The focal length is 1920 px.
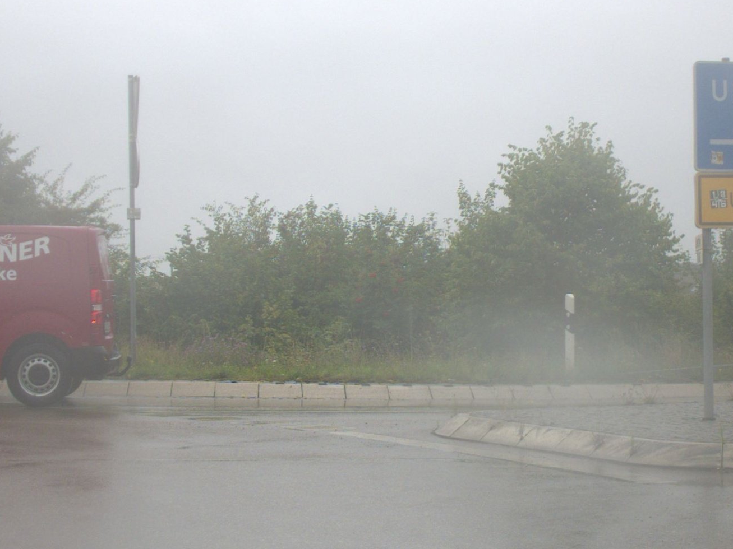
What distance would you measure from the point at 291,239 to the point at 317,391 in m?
16.4

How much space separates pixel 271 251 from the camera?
31559 mm

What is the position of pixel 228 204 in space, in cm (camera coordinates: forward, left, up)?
(3820, 274, 139)

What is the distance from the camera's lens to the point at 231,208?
3818cm

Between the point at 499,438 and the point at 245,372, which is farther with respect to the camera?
the point at 245,372

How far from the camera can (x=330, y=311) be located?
1435 inches

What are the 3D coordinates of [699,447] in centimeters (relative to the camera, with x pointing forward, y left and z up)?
(1587, -275, -142)

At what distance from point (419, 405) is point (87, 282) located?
4.73m

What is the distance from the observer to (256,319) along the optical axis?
30908 millimetres

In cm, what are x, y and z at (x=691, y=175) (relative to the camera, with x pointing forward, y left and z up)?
(1588, -269, 81)

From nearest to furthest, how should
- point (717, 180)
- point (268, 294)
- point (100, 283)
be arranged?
point (717, 180), point (100, 283), point (268, 294)

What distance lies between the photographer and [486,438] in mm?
15991

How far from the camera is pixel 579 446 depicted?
49.2 ft

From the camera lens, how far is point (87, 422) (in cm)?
1770

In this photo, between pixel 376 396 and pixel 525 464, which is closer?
pixel 525 464

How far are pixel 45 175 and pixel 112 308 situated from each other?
11.5 metres

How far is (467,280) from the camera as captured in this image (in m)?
31.7

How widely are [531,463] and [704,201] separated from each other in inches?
102

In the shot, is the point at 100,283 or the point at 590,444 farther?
the point at 100,283

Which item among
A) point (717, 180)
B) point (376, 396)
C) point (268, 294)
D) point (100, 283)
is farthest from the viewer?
point (268, 294)

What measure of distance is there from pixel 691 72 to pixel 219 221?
899 inches

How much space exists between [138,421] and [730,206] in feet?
19.3

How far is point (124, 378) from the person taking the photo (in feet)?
66.1
